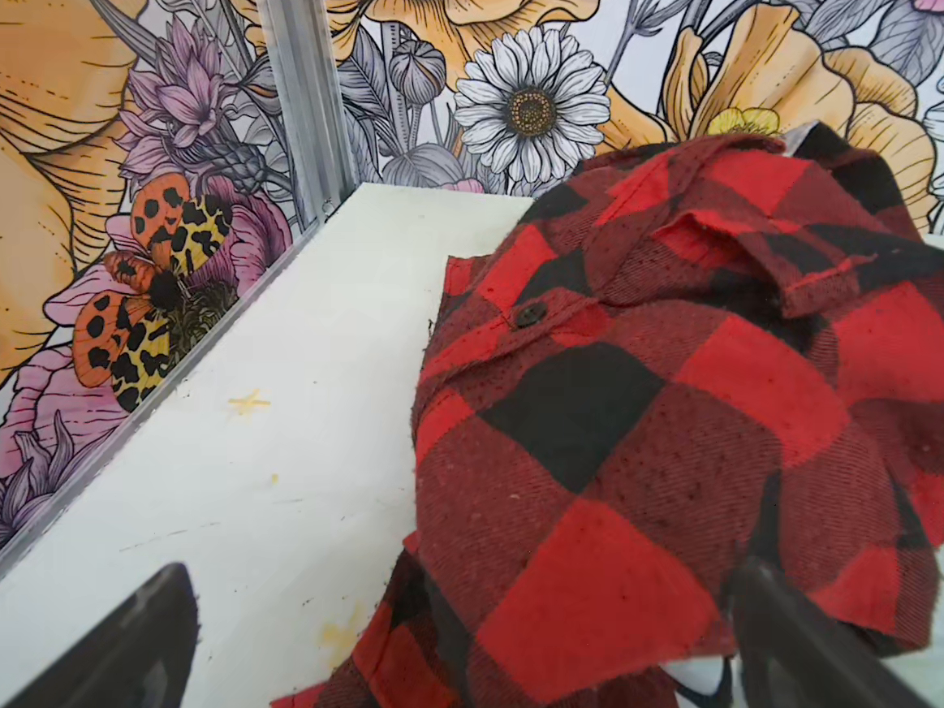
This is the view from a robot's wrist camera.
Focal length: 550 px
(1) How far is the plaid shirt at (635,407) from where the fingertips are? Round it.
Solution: approx. 3 in
